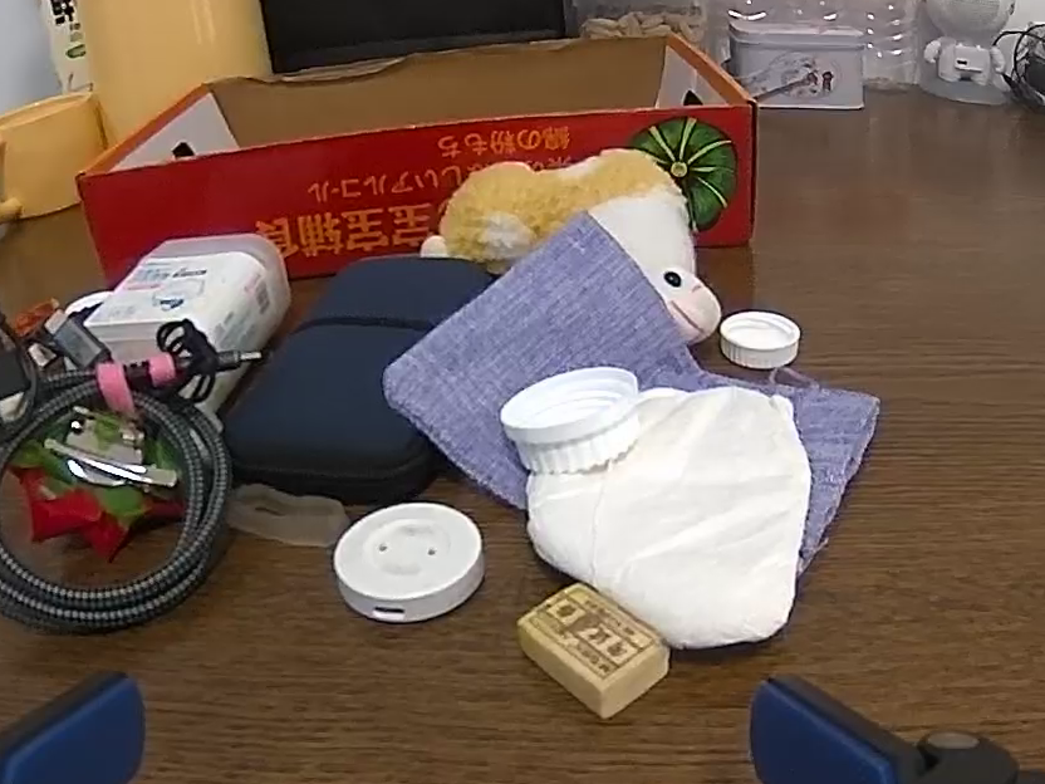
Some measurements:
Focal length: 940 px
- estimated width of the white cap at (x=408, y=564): 40 mm
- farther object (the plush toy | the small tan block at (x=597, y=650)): the plush toy
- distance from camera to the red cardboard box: 415 mm
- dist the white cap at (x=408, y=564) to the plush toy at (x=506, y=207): 186 mm
